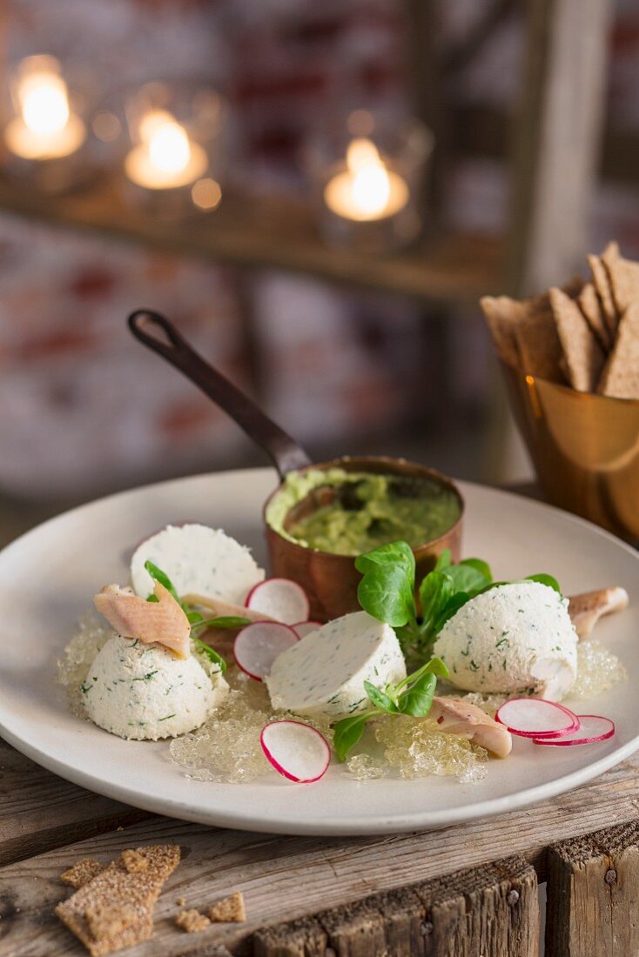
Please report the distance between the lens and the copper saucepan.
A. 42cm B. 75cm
B.
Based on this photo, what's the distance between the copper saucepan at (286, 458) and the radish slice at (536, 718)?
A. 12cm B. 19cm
B.
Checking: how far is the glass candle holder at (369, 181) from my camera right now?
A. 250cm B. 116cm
B.
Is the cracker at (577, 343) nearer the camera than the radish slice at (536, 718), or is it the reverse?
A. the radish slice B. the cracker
A.
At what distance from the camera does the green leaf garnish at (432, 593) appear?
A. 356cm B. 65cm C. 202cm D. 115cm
B.
